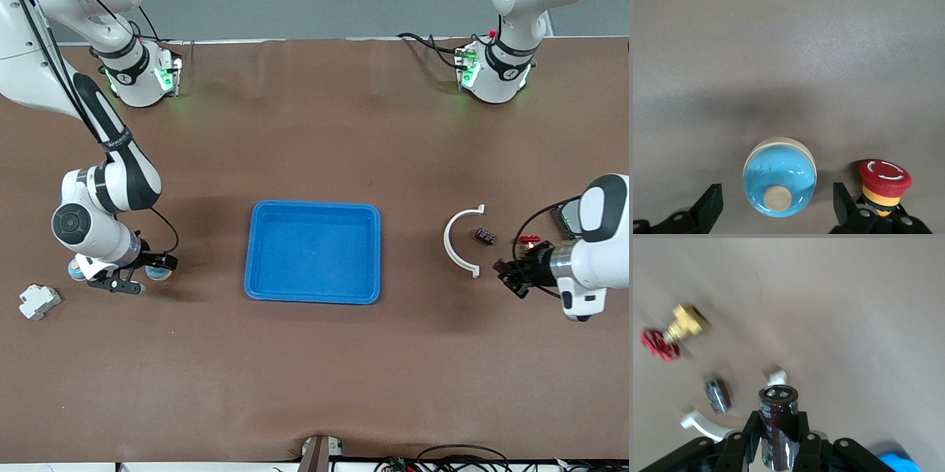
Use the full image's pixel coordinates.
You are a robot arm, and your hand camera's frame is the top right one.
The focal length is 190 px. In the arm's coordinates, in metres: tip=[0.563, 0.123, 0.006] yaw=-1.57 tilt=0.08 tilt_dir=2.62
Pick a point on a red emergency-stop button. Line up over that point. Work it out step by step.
Red emergency-stop button: at (884, 182)
Going straight down, the gripper lands at: (777, 186)
Offset right in the image ≈ 0.082 m
Offset up in the image ≈ 0.015 m
Image right, in the arm's axes = (cos(yaw), sin(yaw)) = (cos(-1.57), sin(-1.57)) = (0.001, -1.000)
Image up, in the arm's axes = (-sin(yaw), cos(yaw)) = (1.000, 0.001)
Move = offset right × image right + offset up × image up = 0.082 × (0.001, -1.000) + 0.015 × (1.000, 0.001) = (0.015, -0.082) m
New position = tip + move = (0.563, 0.123) + (0.015, -0.082) = (0.578, 0.041) m
Length of the move = √(0.015² + (-0.082)²) = 0.083 m
Lined up before the move (within 0.02 m)? 0.083 ≥ 0.02, so no
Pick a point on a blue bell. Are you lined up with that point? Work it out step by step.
Blue bell: at (780, 176)
Going straight down, the gripper lands at: (777, 186)
Offset right in the image ≈ 0.005 m
Offset up in the image ≈ 0.021 m
Image right, in the arm's axes = (cos(yaw), sin(yaw)) = (cos(-1.57), sin(-1.57)) = (0.001, -1.000)
Image up, in the arm's axes = (-sin(yaw), cos(yaw)) = (1.000, 0.001)
Move = offset right × image right + offset up × image up = 0.005 × (0.001, -1.000) + 0.021 × (1.000, 0.001) = (0.021, -0.005) m
New position = tip + move = (0.563, 0.123) + (0.021, -0.005) = (0.584, 0.118) m
Length of the move = √(0.021² + (-0.005)²) = 0.022 m
Lined up (within 0.02 m)? 0.022 ≥ 0.02, so no
